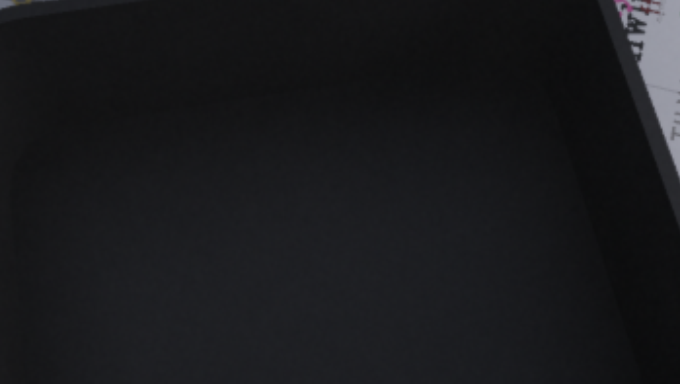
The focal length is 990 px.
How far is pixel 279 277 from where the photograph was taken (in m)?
0.39

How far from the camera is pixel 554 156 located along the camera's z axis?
0.42 meters

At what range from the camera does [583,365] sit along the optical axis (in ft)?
1.23

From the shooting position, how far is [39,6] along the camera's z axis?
355 millimetres

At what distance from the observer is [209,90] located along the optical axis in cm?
41.6

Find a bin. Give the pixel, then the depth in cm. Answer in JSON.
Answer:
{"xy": [320, 254], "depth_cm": 39.5}

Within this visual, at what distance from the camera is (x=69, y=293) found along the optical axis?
1.269 ft
